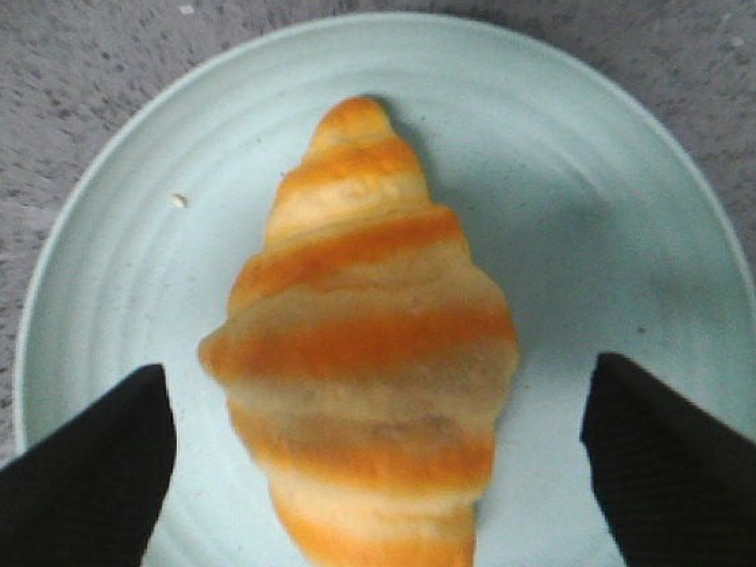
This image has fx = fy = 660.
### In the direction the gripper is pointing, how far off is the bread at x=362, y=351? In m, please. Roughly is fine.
0.04 m

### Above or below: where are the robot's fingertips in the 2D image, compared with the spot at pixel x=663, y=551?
Above

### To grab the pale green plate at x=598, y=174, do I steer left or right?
Right

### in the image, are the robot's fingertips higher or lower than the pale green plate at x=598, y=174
Lower

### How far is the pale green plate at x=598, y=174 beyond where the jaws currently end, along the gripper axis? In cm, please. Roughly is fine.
10 cm

